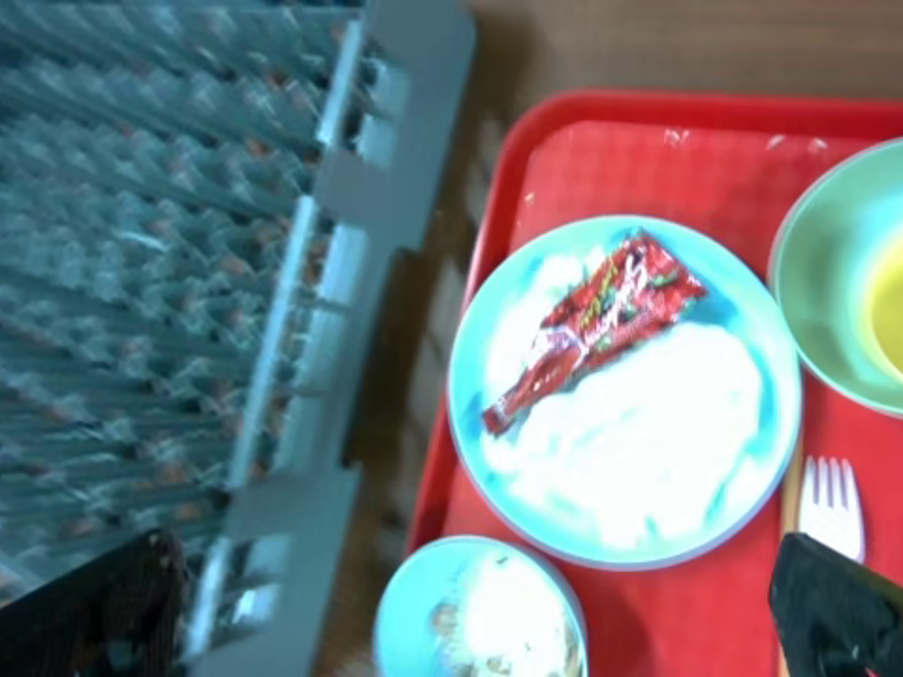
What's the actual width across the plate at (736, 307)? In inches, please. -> 7.2 in.
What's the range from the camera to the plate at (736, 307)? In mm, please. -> 300 mm.
